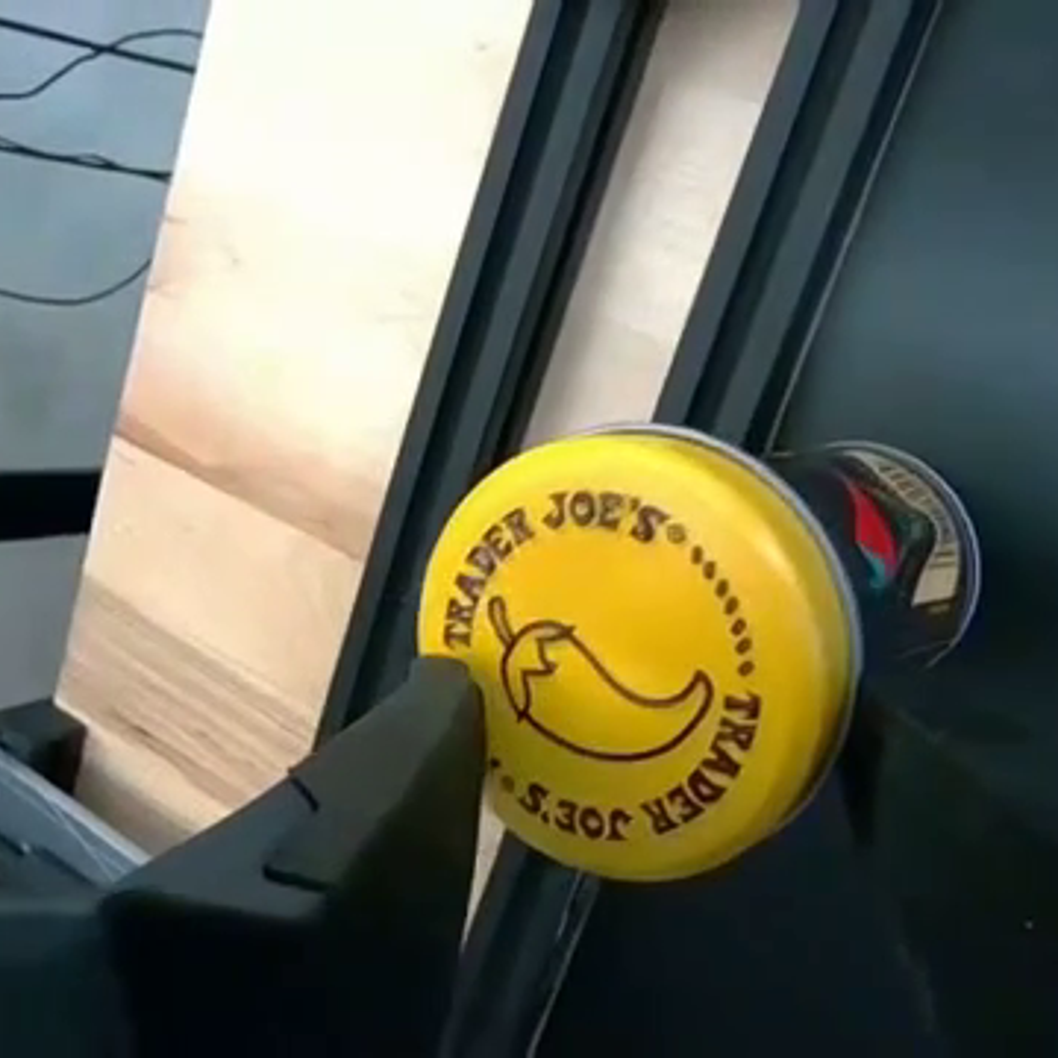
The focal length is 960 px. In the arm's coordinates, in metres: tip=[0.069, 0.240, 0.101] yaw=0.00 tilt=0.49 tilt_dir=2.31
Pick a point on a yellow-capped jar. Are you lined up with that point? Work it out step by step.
Yellow-capped jar: at (645, 653)
Where the gripper would land: (658, 705)
Offset right in the image ≈ 0.003 m
Offset up in the image ≈ 0.008 m
Image right, in the arm's axes = (cos(yaw), sin(yaw)) = (cos(0.00), sin(0.00)) = (1.000, 0.000)
Image up, in the arm's axes = (-sin(yaw), cos(yaw)) = (0.000, 1.000)
Move = offset right * image right + offset up * image up = 0.003 * (1.000, 0.000) + 0.008 * (0.000, 1.000) = (0.003, 0.008) m
Goal = tip + move = (0.069, 0.240) + (0.003, 0.008) = (0.072, 0.248) m
Length of the move = sqrt(0.003^2 + 0.008^2) = 0.009 m
Lined up (within 0.02 m)? 0.009 < 0.02, so yes
